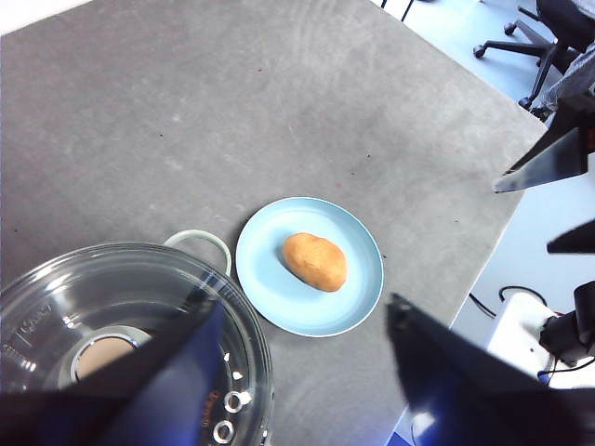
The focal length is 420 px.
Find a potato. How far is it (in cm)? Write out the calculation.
Location: (314, 261)
Edges: (285, 242), (346, 278)
Span in the image = √((346 − 285)² + (278 − 242)²) = 71 px
Physical span ≈ 9.1 cm
Depth = focal length × physical span / span in the image = 420 × 9.1 / 71 = 53.8 cm
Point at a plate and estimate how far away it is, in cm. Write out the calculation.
Location: (271, 288)
Edges: (249, 219), (367, 313)
Span in the image = √((367 − 249)² + (313 − 219)²) = 151 px
Physical span ≈ 20.0 cm
Depth = focal length × physical span / span in the image = 420 × 20.0 / 151 = 55.6 cm
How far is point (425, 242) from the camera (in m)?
0.636
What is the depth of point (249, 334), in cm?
38.4
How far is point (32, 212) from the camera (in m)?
0.520
